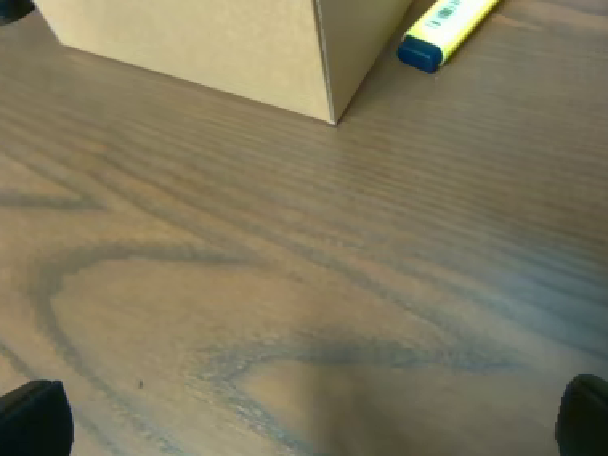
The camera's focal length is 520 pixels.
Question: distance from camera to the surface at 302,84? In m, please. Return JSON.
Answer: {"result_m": 0.242}

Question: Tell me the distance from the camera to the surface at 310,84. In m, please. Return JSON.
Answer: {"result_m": 0.239}

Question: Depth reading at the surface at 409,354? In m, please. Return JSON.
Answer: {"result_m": 0.192}

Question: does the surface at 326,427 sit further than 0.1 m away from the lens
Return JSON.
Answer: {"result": true}

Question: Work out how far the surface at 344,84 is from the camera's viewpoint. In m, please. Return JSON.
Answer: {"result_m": 0.247}

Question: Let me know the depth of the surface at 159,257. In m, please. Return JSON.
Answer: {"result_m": 0.230}

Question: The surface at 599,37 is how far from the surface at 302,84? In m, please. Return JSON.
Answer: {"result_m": 0.155}

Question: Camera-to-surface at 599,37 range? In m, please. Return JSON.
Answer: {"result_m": 0.261}

